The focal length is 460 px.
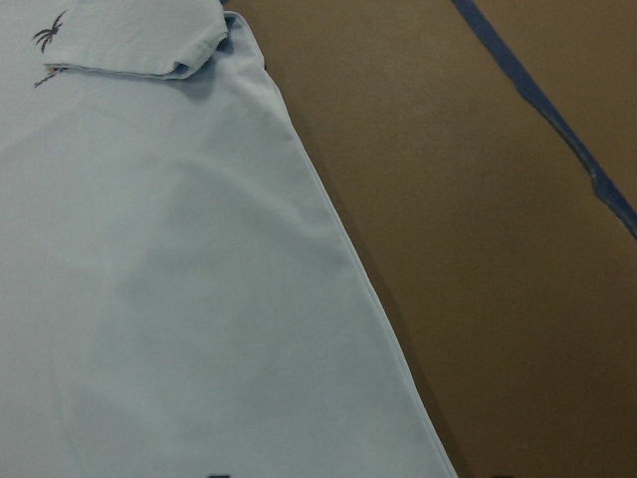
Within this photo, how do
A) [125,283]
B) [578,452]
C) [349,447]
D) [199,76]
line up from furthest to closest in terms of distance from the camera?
1. [199,76]
2. [125,283]
3. [349,447]
4. [578,452]

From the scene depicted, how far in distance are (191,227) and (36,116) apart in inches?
7.52

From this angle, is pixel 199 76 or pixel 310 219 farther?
pixel 199 76

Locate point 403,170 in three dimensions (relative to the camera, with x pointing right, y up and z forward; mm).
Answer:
(46, 37, 255)

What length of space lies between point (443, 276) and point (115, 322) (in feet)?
0.639

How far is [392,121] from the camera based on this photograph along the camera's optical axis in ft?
0.876

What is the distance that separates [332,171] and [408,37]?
9.7cm

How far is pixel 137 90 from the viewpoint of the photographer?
13.44 inches

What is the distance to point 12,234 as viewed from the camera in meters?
0.332

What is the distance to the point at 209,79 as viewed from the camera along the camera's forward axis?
1.056 ft

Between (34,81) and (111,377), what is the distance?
0.269 m

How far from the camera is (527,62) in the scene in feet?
0.829

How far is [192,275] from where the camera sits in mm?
274

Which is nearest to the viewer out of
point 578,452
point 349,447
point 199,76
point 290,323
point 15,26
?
point 578,452

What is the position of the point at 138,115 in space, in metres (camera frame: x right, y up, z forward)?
(-0.130, 0.088, 0.332)

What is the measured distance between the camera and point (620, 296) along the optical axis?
8.00 inches

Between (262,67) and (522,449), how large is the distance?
264mm

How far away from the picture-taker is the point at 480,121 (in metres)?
0.250

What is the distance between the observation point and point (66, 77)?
1.215ft

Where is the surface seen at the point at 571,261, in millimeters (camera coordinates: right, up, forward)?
(117, -11, 214)

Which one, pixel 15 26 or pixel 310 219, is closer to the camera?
pixel 310 219

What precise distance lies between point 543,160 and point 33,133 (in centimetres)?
36.4

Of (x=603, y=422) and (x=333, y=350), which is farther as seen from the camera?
(x=333, y=350)
